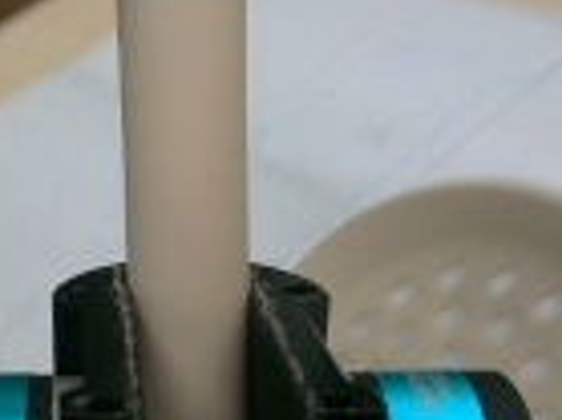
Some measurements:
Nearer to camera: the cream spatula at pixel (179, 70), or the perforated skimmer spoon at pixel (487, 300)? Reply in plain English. That's the cream spatula.
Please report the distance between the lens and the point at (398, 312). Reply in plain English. 231 millimetres, roughly.
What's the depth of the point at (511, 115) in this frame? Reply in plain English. Its depth is about 335 millimetres.
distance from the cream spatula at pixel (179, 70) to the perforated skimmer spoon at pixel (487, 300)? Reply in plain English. Best guess: 149 millimetres.
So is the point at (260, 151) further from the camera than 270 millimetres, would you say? yep
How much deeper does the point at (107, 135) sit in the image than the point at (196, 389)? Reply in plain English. By about 284 millimetres.
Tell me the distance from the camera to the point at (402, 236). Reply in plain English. Somewhere near 234 millimetres.
